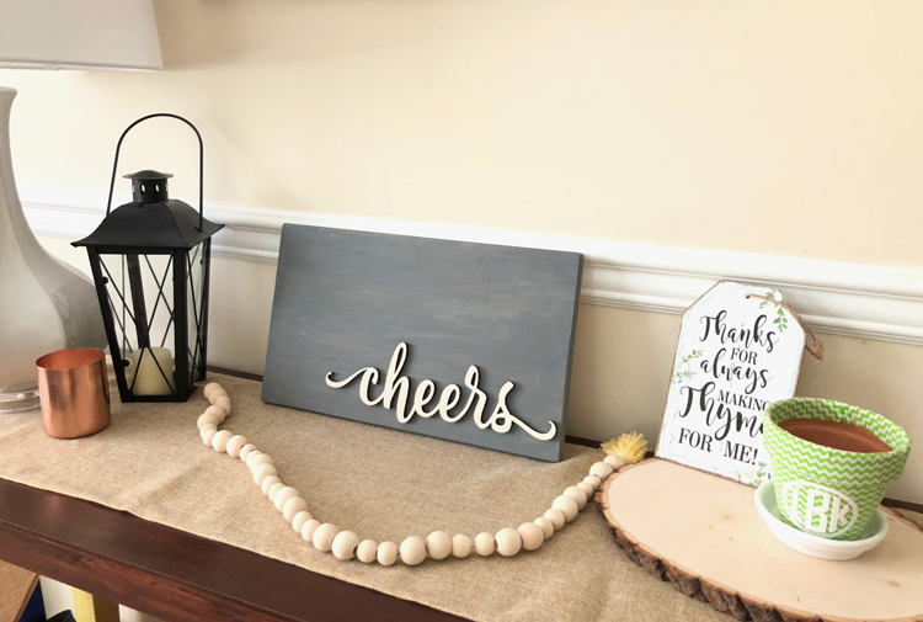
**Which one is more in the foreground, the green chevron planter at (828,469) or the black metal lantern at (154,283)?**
green chevron planter

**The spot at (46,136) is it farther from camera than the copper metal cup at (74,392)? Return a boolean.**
True

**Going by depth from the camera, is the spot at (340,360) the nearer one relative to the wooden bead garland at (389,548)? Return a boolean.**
False

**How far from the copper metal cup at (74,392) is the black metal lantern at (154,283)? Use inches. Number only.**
5.7

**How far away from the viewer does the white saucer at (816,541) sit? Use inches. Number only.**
29.1

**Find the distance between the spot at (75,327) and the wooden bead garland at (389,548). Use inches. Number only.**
18.3

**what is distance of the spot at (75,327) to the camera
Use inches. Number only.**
39.8

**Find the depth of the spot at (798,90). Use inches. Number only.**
32.7

